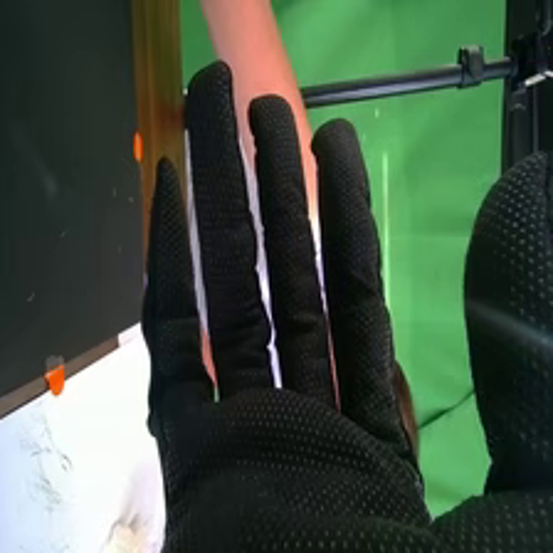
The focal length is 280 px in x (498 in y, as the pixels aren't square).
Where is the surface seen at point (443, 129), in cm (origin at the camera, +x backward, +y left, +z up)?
(-116.3, -68.8, 34.2)

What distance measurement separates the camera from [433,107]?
1.16 metres

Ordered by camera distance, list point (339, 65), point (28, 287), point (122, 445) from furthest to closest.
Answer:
point (339, 65)
point (122, 445)
point (28, 287)

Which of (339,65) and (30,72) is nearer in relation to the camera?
(30,72)

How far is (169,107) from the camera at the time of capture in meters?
0.40

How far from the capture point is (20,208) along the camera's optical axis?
0.19 m

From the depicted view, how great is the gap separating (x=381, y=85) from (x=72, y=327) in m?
0.40

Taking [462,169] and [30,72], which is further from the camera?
[462,169]

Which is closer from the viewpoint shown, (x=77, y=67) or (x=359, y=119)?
(x=77, y=67)

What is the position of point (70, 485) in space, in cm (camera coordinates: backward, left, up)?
(-21.6, 16.4, -9.3)

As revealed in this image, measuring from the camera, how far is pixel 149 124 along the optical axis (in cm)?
34.6

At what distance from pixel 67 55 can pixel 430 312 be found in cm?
131.1

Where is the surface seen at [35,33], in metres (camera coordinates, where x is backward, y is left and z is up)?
(-0.203, 0.178, 0.099)

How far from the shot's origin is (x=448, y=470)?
3.918ft

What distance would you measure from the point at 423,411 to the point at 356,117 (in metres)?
0.77

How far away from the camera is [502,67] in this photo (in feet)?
1.18

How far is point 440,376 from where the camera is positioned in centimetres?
120.1

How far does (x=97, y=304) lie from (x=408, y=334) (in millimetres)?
1234

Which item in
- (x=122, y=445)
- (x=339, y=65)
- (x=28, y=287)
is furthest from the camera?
(x=339, y=65)

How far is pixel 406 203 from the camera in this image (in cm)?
120.4

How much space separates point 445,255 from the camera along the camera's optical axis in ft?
3.96

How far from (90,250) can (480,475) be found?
1454 mm
